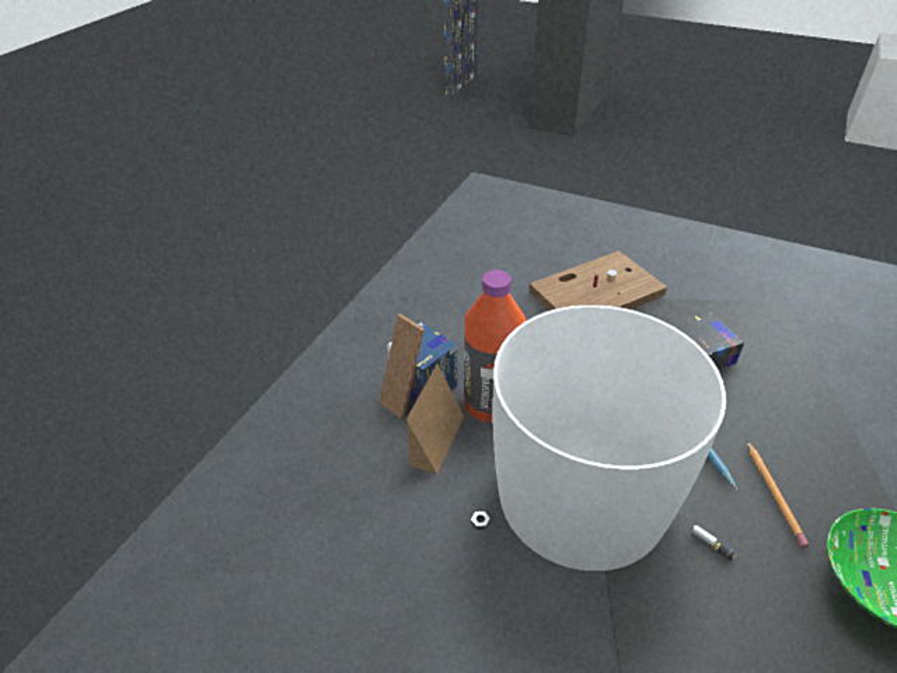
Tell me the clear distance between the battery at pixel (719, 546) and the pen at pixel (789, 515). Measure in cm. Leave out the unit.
6.9
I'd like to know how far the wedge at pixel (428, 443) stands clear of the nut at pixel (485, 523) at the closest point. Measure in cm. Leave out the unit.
6.9
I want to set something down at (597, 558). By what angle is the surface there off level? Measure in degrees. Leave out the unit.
83
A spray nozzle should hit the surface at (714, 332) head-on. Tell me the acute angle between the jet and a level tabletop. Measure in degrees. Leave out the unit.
90
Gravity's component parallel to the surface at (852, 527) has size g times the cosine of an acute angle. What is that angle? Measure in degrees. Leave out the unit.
44
